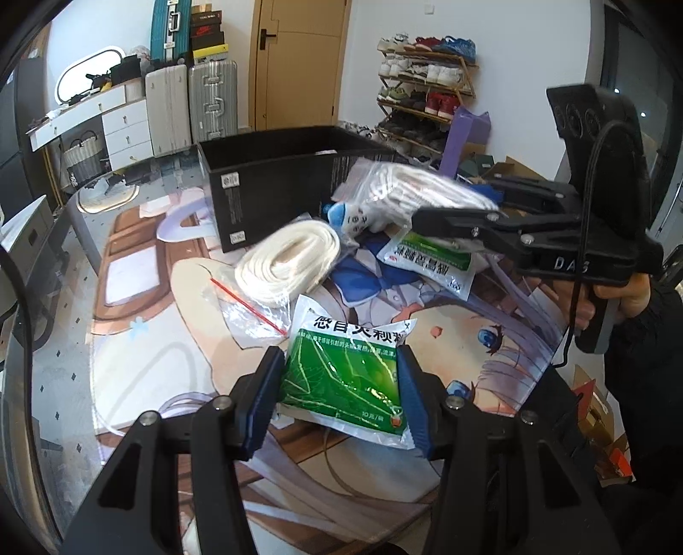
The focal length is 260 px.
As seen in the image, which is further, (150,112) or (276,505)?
(150,112)

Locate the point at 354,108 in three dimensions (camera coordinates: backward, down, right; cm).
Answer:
(-209.5, -167.4, 13.1)

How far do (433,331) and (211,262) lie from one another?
0.177m

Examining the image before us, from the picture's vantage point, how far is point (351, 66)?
6.083 feet

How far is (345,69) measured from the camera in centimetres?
192.3

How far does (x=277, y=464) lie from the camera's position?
10.2 centimetres

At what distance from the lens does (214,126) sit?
4.627 ft

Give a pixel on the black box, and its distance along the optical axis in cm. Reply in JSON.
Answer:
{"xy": [265, 184], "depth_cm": 18.6}

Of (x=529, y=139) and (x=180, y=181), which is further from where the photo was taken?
(x=180, y=181)

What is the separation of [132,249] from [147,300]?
82 millimetres

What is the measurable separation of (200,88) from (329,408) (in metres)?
1.920

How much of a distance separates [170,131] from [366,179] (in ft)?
6.071

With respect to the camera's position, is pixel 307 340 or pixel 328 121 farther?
pixel 328 121

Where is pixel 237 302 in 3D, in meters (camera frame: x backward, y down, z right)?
(-0.170, 0.013, -0.070)

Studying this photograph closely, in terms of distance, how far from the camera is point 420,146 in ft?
4.812

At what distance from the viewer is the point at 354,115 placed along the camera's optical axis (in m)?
2.137

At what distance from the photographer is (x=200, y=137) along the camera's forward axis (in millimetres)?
1409

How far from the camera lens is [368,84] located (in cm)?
182.7
